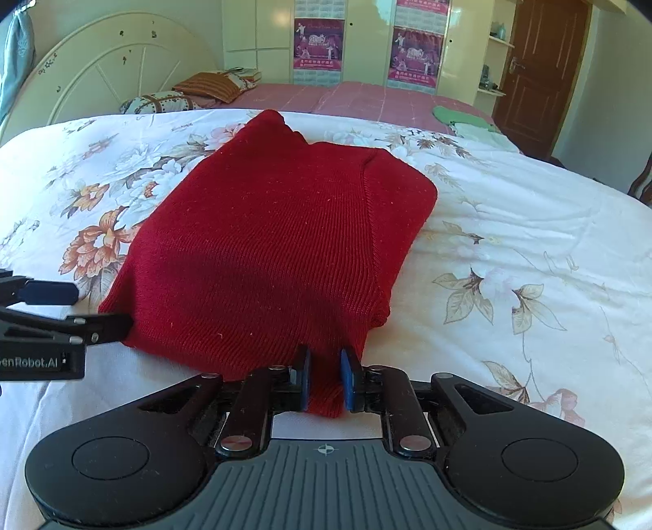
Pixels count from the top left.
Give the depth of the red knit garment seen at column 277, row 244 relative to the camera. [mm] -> 169
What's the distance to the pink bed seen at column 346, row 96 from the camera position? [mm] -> 1313
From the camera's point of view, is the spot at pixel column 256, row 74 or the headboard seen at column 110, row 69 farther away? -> spot at pixel column 256, row 74
